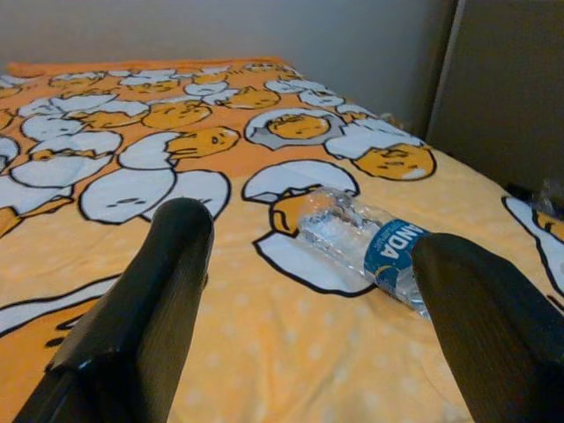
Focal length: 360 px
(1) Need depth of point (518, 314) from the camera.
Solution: 6.4 centimeters from the camera.
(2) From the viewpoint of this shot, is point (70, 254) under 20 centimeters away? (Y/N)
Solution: N
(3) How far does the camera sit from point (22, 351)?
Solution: It's about 25.4 centimeters away.
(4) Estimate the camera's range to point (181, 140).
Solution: I'd estimate 58.9 centimeters.
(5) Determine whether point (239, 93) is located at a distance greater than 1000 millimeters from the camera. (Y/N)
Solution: N
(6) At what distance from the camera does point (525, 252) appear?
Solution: 34.4 centimeters, roughly.
